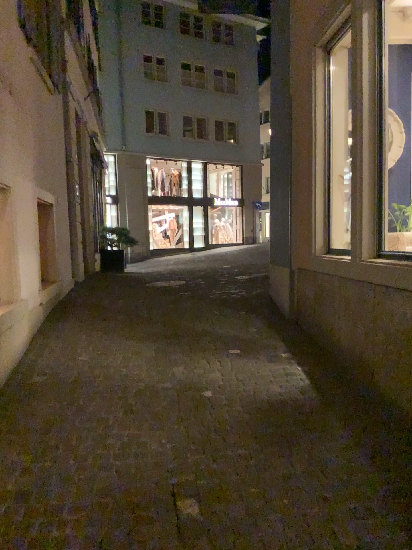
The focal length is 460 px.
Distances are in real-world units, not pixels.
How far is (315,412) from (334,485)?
0.77 meters

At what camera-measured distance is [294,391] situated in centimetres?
332

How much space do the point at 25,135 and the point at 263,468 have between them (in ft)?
12.2

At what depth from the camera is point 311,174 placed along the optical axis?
461cm

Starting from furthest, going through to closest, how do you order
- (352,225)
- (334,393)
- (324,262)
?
(324,262) → (352,225) → (334,393)

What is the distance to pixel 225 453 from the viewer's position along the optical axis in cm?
255

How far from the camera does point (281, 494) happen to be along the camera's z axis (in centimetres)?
219

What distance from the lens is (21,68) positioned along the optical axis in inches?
170

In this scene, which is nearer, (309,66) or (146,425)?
(146,425)

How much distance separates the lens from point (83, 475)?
7.66 ft

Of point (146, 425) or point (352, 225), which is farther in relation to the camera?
point (352, 225)

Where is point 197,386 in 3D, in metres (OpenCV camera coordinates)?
(-0.06, 0.89, 3.46)

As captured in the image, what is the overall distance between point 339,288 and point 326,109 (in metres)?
1.82

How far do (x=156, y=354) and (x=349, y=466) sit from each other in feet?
7.19

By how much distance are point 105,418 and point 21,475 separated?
2.22 ft

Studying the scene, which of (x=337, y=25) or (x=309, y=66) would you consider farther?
(x=309, y=66)

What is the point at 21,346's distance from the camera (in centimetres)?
399

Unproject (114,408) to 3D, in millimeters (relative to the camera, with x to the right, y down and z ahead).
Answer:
(-616, 938, 3070)

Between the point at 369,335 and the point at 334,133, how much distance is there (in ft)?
6.94

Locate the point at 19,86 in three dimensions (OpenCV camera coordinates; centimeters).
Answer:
(-172, -169, 421)

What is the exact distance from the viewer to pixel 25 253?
438cm

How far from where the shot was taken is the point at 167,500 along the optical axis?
2.17 metres

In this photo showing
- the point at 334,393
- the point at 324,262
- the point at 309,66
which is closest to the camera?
the point at 334,393
